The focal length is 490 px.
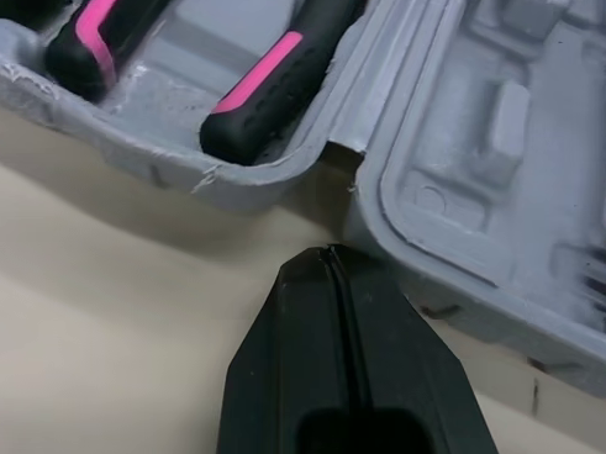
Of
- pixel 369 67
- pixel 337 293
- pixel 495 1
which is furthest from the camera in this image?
pixel 495 1

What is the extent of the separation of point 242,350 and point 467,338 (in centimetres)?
5.4

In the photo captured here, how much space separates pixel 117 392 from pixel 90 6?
7.6cm

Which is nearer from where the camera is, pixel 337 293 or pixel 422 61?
pixel 337 293

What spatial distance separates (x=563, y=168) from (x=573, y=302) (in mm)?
35

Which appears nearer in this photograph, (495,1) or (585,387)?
(585,387)

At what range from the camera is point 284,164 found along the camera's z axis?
0.287 ft

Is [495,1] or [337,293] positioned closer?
[337,293]

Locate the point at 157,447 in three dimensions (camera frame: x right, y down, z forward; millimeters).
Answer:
(-26, 39, 85)

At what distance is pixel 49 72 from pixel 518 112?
108mm

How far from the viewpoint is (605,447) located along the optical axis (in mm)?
103

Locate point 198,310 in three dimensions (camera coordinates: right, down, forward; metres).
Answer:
(-0.021, 0.017, 0.097)

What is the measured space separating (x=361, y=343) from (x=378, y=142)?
4.3 cm

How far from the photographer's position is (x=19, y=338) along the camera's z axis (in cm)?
8.8

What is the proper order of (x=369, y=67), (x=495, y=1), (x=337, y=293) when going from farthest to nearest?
(x=495, y=1) > (x=369, y=67) > (x=337, y=293)

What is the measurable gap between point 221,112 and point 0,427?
0.223 ft

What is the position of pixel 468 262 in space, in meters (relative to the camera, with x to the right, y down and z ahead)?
(0.029, 0.006, 0.086)

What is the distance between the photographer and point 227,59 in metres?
0.115

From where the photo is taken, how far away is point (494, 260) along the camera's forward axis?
0.292 ft

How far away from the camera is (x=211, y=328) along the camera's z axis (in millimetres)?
96

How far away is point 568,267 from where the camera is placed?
4.35 inches

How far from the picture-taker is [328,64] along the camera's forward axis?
10.7 cm

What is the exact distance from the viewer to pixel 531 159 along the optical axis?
0.394 feet
